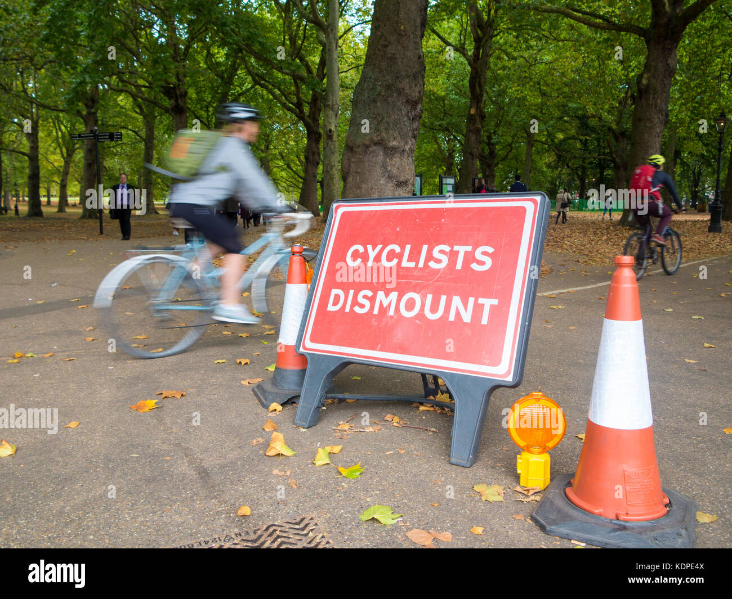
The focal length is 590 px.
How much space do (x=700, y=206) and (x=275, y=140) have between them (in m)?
31.9

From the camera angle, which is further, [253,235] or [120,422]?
[253,235]

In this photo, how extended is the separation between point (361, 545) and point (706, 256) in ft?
43.6

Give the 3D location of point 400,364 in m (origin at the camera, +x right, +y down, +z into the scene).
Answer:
(0.21, 0.39, 3.53)

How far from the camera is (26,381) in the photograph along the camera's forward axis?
464 centimetres

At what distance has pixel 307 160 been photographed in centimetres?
2772

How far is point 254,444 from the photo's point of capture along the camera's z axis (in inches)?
139

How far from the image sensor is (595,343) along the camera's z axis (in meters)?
5.84

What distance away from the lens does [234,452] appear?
11.2 ft

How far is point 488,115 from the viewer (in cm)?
3803

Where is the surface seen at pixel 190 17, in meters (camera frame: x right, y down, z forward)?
(-5.41, -8.67, 18.14)

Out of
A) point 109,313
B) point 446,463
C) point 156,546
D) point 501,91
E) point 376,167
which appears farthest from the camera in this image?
point 501,91

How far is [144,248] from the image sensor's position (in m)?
5.28

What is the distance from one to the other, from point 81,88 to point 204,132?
48.1ft

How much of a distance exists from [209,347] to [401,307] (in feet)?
8.92

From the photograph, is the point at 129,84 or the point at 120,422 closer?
the point at 120,422

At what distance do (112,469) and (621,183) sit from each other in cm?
3605

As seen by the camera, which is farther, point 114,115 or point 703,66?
point 114,115

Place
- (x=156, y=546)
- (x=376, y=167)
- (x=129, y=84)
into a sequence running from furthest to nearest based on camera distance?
(x=129, y=84), (x=376, y=167), (x=156, y=546)

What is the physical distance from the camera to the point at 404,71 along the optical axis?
920 cm

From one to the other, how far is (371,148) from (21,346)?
592cm

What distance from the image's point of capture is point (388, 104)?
9.33 metres

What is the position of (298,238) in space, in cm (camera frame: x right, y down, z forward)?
(-185, -169, 1622)
